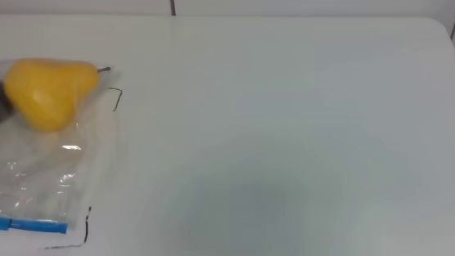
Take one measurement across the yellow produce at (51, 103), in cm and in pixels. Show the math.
True size ≈ 7.4 cm
Edges: (51, 60), (51, 131)
Size in the image = 131 − 60 = 71 px
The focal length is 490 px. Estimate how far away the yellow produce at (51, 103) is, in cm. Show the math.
Depth = focal length × true size ÷ size in the image = 490 × 7.4 ÷ 71 = 51.1 cm
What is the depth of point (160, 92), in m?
0.591
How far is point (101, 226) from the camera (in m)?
0.457
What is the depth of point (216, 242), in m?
0.441
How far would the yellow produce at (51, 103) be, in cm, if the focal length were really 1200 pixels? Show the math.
Depth = focal length × true size ÷ size in the image = 1200 × 7.4 ÷ 71 = 125.1 cm
